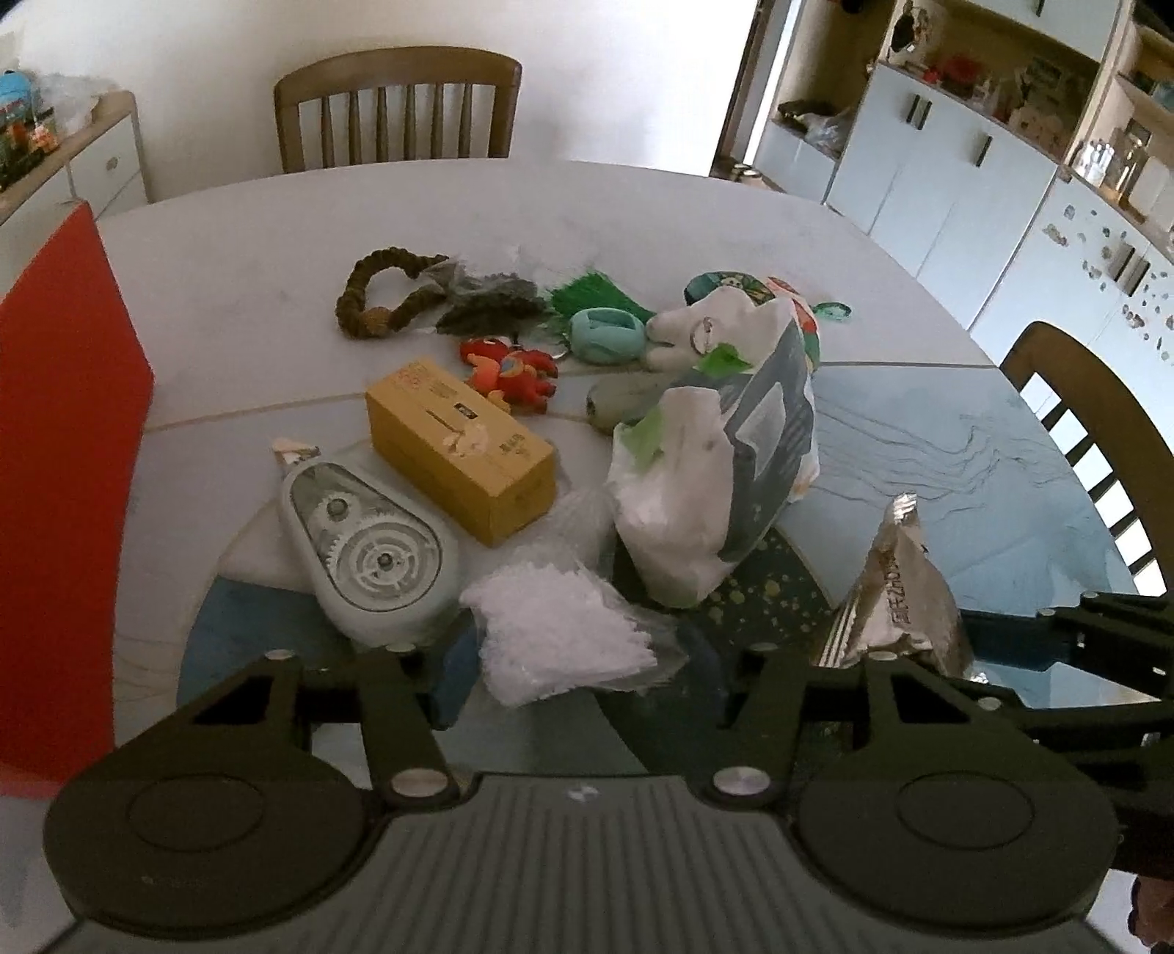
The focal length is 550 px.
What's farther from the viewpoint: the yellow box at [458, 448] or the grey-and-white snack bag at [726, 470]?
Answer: The yellow box
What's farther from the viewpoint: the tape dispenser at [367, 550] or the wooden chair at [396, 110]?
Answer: The wooden chair
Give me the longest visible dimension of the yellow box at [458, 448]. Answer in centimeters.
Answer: ~7.8 centimeters
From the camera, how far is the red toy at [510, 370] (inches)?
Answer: ~9.0 inches
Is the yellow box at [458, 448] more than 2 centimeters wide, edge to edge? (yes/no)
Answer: Yes
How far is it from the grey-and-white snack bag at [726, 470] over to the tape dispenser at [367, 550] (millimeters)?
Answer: ~116 millimeters
